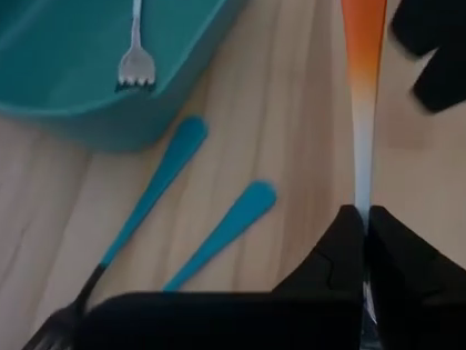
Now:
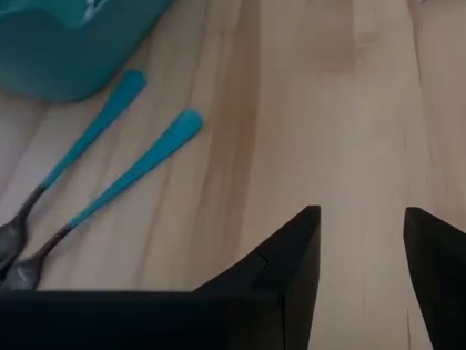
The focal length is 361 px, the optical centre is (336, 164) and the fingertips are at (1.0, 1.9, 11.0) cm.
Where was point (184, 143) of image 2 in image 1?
[256, 221]
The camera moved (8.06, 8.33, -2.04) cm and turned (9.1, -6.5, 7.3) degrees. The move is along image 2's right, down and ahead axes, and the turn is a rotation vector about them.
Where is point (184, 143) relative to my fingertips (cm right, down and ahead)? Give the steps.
Match in image 1: (256, 221)
Lens distortion: small
With the camera's turn undone = (256, 221) rotated by (-9.1, 6.5, -7.3) degrees = (307, 288)
Disparity in y = 288 - 143 = 145 px
Pixels from centre = 288 - 164 = 124 px
Depth = (focal length * move down - pixels from centre * move ahead) / disparity = (361 * 8.33 - 124 * (-2.04)) / 145 = (3007.13 - (-252.96)) / 145 = 3260.09 / 145 = 22.5 cm
Right of the camera = (x - centre x) * depth / focal length = (184 - 336) * 22.5 / 361 = -9.5 cm
Down from the camera = (y - centre y) * depth / focal length = (143 - 164) * 22.5 / 361 = -1.3 cm
From the fingertips = (right, down, depth) - fingertips = (-9.5, -1.3, 22.5) - (1.0, 1.9, 11.0) = (-10.5, -3.2, 11.5) cm
Between the fingers? no
